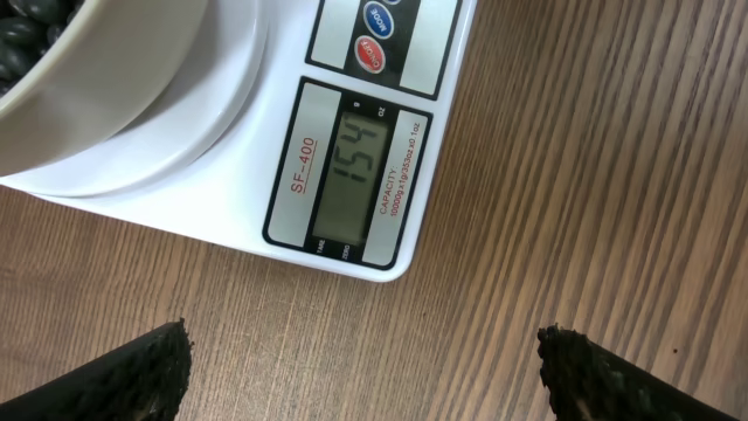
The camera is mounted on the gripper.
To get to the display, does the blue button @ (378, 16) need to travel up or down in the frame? Down
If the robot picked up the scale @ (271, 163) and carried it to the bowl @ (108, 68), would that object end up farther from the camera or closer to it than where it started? Closer
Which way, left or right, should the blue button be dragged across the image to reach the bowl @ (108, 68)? Left
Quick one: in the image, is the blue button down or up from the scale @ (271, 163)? Up
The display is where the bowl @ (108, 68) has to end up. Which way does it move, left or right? Right
